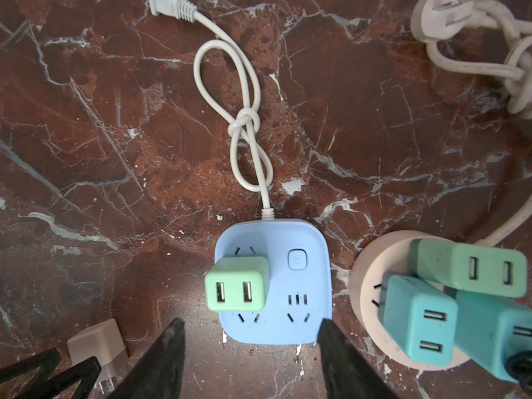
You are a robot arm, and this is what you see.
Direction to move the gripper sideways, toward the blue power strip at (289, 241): right.
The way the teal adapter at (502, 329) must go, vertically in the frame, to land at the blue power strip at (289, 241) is up.
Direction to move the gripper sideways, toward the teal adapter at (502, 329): right.
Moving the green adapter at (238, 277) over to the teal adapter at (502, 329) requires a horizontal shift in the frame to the right.
